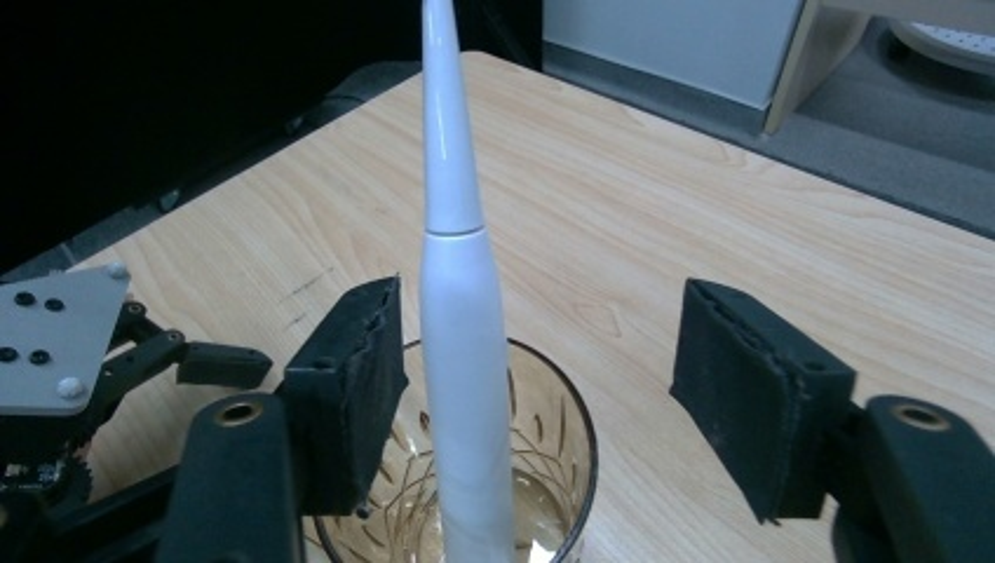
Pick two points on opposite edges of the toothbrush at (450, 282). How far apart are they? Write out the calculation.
True size ≈ 2.0 cm
Edges: (421, 285), (498, 278)
Size in pixels = √((498 - 421)² + (285 - 278)²) = 77 px
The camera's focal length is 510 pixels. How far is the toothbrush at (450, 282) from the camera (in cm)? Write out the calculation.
Distance = focal length · true size / size in pixels = 510 · 2.0 / 77 = 13.2 cm
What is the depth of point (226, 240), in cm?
35.1
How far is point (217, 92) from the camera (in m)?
1.275
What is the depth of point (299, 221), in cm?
35.7
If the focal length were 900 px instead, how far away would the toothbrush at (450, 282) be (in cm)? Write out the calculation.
Distance = focal length · true size / size in pixels = 900 · 2.0 / 77 = 23.4 cm
